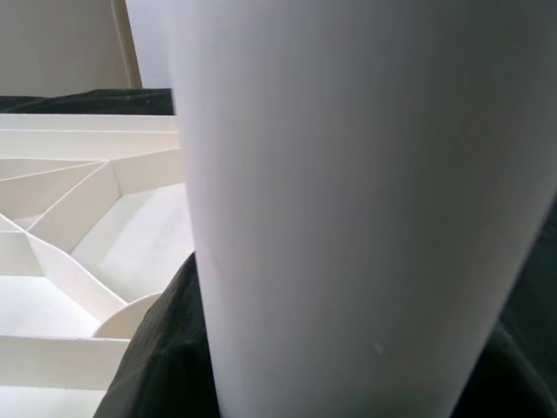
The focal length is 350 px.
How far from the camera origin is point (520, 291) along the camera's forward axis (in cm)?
6.8

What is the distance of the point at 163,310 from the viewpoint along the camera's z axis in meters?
0.065

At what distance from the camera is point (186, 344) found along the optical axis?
59 millimetres

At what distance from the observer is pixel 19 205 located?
27.3 centimetres

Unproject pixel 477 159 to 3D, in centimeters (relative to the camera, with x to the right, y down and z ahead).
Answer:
(2.5, -0.6, 4.4)

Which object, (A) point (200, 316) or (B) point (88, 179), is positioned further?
(B) point (88, 179)

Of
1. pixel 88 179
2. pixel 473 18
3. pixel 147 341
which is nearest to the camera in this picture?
pixel 473 18

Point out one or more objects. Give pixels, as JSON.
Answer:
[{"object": "pale wall", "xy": [52, 44]}, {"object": "tabletop", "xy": [169, 358]}]

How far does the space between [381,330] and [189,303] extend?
0.112 feet

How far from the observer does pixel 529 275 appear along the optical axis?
72 millimetres

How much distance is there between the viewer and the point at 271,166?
0.151 ft

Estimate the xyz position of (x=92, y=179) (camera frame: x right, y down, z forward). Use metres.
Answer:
(-0.147, -0.024, 0.280)

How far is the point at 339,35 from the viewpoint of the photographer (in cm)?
3.9

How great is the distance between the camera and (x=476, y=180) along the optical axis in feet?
0.149

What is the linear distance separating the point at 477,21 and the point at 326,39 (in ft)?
0.053
